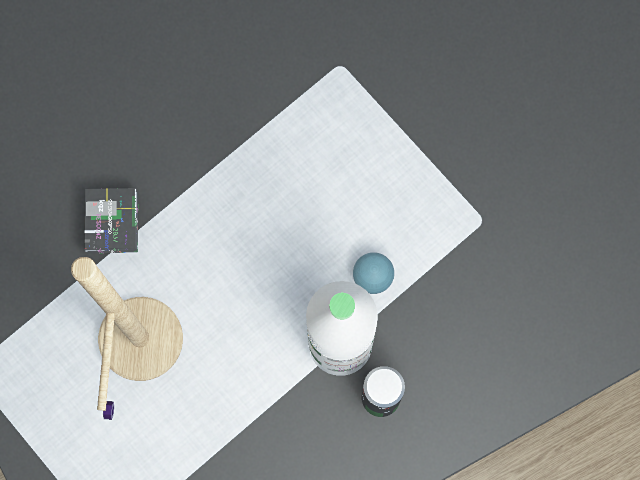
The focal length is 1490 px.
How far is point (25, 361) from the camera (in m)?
2.05
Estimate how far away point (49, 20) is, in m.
2.16
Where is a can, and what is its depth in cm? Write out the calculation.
Pixel: (382, 391)
Edges: (364, 385), (401, 397)
Size in the image = sqrt((401 - 364)^2 + (397 - 385)^2) = 39 px
True size ≈ 5.0 cm
Depth = focal length * true size / size in the image = 1490 * 5.0 / 39 = 191.0 cm
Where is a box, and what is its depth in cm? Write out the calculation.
Pixel: (111, 220)
Edges: (111, 188), (111, 252)
Size in the image = 252 - 188 = 64 px
True size ≈ 9.1 cm
Depth = focal length * true size / size in the image = 1490 * 9.1 / 64 = 211.9 cm
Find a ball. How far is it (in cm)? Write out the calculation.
Pixel: (373, 272)
Edges: (357, 260), (390, 284)
Size in the image = sqrt((390 - 357)^2 + (284 - 260)^2) = 41 px
True size ≈ 5.6 cm
Depth = focal length * true size / size in the image = 1490 * 5.6 / 41 = 203.5 cm
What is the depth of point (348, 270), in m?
2.08
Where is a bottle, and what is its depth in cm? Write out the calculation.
Pixel: (341, 327)
Edges: (307, 328), (375, 328)
Size in the image = 375 - 307 = 68 px
True size ≈ 8.3 cm
Depth = focal length * true size / size in the image = 1490 * 8.3 / 68 = 181.9 cm
